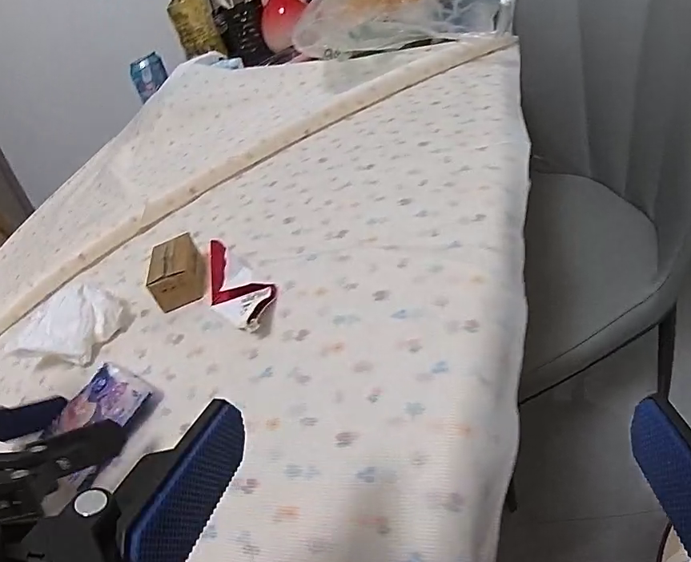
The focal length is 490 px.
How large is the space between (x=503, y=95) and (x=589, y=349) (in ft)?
1.058

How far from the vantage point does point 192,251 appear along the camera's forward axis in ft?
1.089

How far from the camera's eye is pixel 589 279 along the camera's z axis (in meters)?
0.603

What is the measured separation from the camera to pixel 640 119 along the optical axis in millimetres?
607

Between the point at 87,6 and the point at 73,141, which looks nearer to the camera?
the point at 87,6

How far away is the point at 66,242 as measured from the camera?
1.650 feet

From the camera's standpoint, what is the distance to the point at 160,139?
0.633m

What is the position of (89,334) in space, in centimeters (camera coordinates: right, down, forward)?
(-18.2, 3.8, 31.2)

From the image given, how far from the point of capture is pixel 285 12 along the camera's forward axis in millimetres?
795

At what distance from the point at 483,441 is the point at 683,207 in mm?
484

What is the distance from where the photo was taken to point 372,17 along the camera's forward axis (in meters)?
0.537

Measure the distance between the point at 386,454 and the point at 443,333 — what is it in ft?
0.220

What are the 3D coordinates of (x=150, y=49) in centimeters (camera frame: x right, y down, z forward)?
(-57.2, -62.5, 119.2)

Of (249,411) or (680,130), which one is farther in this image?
(680,130)

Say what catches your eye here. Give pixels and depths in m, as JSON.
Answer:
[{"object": "grey chair", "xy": [620, 158], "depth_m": 0.684}]

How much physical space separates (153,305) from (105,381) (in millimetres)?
88

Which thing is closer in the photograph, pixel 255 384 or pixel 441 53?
pixel 255 384

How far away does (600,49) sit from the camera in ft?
2.088
